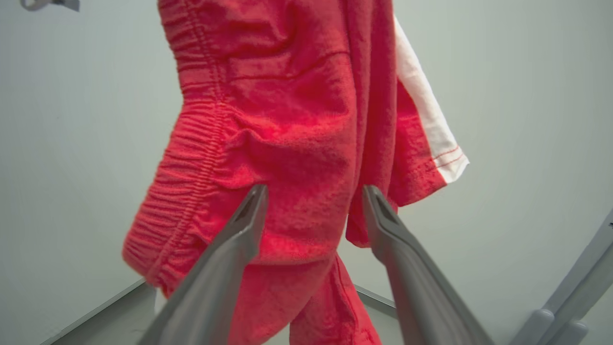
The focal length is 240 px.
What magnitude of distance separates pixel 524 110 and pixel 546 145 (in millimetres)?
79

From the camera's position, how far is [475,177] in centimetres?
49.2

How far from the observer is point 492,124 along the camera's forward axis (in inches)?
17.79

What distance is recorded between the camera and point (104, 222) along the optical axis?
19.61 inches

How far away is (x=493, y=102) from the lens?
0.440 m

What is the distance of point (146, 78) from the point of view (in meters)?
0.493

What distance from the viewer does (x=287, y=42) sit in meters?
0.118

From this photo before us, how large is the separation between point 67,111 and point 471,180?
0.796m

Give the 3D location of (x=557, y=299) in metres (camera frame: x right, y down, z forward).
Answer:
(0.554, 0.279, 0.482)

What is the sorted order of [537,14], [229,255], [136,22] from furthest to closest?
[136,22]
[537,14]
[229,255]

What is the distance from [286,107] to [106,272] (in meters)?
0.667

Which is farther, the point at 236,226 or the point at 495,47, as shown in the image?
the point at 495,47

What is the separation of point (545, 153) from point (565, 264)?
0.805 ft

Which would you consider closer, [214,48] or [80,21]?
[214,48]

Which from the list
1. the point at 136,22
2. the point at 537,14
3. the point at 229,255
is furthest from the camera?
the point at 136,22

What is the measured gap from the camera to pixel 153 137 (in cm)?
54.6

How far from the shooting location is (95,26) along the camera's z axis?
41.6 cm

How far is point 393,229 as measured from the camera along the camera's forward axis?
81 millimetres

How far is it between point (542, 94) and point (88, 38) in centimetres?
83.8

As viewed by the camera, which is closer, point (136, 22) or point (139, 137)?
point (136, 22)

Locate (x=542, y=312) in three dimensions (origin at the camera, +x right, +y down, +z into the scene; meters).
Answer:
(0.531, 0.313, 0.493)

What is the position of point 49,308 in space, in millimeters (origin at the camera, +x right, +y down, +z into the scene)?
(-518, 275, 437)

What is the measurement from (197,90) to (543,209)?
64.3cm
